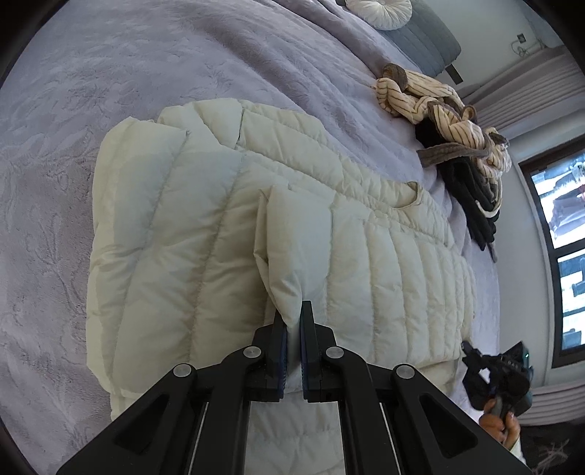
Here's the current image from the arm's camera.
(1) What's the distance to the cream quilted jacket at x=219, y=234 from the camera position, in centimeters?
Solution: Seen from the camera, the cream quilted jacket at x=219, y=234 lies at a depth of 12.8 centimeters.
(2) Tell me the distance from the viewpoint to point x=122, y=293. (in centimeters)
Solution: Point x=122, y=293 has a depth from the camera of 8.9 centimeters.
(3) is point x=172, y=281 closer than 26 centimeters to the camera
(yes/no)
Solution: yes
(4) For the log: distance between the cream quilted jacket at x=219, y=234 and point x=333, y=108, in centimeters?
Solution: Point x=333, y=108 lies at a distance from the cream quilted jacket at x=219, y=234 of about 26.8 centimeters.
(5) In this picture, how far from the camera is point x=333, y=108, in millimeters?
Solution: In camera coordinates, point x=333, y=108 has a depth of 282 millimeters.
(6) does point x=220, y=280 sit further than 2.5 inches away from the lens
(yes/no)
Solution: yes
